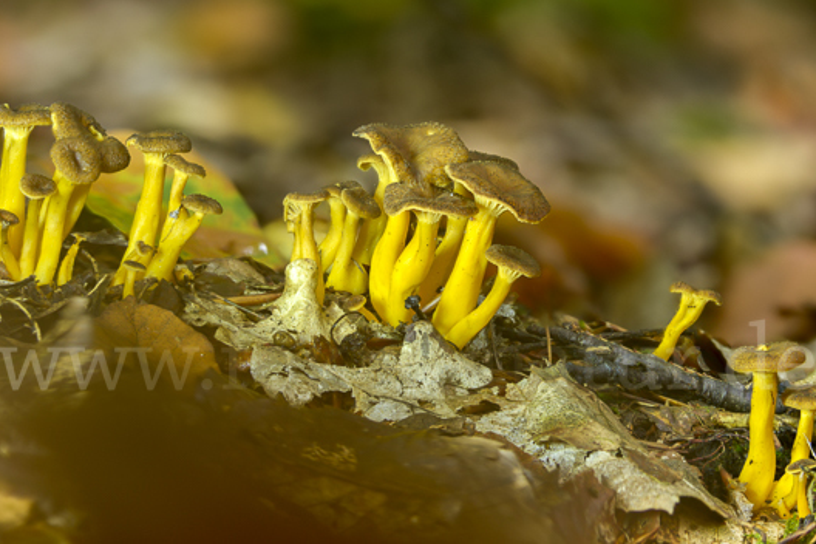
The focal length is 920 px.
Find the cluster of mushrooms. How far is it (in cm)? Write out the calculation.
Position in the image: (421, 231)
Edges: (288, 224), (538, 221)
Size in the image = sqrt((538 - 288)^2 + (224 - 221)^2) = 250 px
Real size ≈ 7.8 cm
Depth = focal length * real size / size in the image = 920 * 7.8 / 250 = 28.7 cm
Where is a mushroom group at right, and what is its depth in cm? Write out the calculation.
Position in the image: (764, 411)
Edges: (754, 509), (768, 343)
Size in the image = sqrt((768 - 754)^2 + (509 - 343)^2) = 167 px
Real size ≈ 4.4 cm
Depth = focal length * real size / size in the image = 920 * 4.4 / 167 = 24.2 cm
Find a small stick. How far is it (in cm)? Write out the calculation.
Position in the image: (254, 299)
Edges: (224, 299), (282, 294)
Size in the image = sqrt((282 - 224)^2 + (299 - 294)^2) = 58 px
Real size ≈ 1.8 cm
Depth = focal length * real size / size in the image = 920 * 1.8 / 58 = 28.6 cm
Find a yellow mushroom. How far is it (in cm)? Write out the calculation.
Position in the image: (413, 172)
Edges: (376, 311), (424, 124)
Size in the image = sqrt((424 - 376)^2 + (311 - 124)^2) = 193 px
Real size ≈ 5.9 cm
Depth = focal length * real size / size in the image = 920 * 5.9 / 193 = 28.1 cm
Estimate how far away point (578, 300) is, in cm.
33.6
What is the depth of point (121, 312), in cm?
22.2
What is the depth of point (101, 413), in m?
0.16
